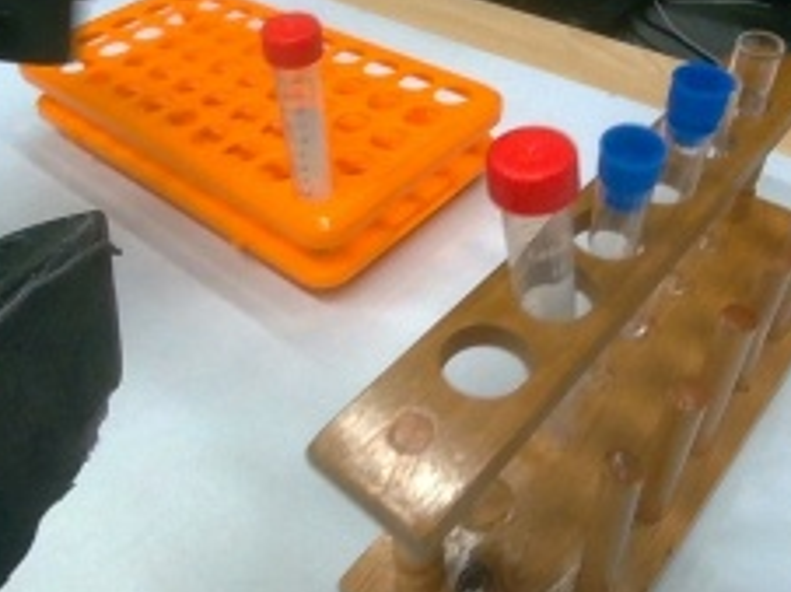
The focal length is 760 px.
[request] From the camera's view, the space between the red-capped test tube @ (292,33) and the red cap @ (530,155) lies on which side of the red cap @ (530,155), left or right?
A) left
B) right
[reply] A
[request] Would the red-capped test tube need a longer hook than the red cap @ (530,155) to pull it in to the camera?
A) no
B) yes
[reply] B
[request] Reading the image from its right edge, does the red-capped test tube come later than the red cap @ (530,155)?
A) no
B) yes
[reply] B
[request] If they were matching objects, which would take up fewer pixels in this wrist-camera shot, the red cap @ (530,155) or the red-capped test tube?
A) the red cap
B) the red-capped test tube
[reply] B
